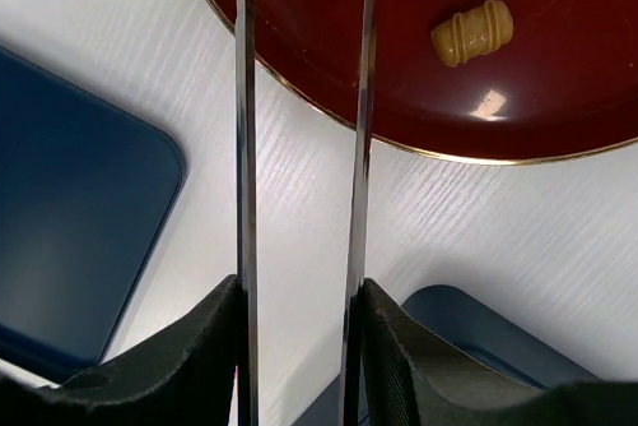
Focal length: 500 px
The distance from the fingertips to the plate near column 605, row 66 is 6.9 inches.
